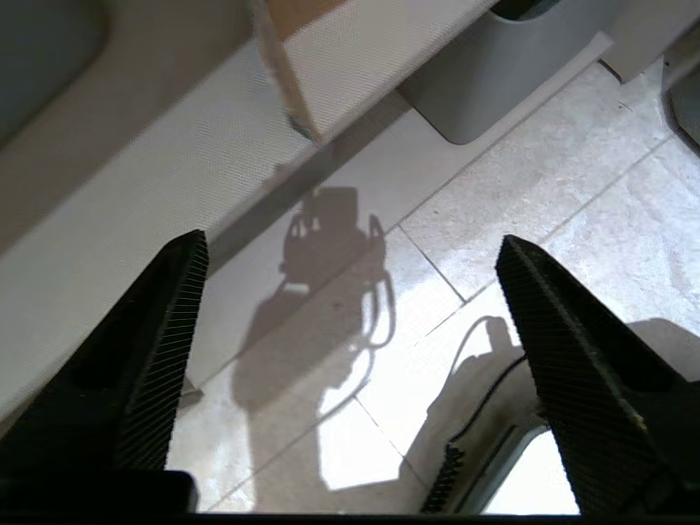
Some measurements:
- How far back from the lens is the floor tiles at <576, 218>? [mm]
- Its depth is about 639 mm.
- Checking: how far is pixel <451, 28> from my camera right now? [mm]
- Somewhere near 240 mm.
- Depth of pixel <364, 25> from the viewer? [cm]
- I'd estimate 23.7 cm.
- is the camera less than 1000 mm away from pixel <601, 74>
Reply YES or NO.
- YES
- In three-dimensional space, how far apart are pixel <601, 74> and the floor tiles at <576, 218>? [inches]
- Best guess: 7.6 in.
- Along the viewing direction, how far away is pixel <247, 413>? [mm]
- Its depth is about 611 mm.
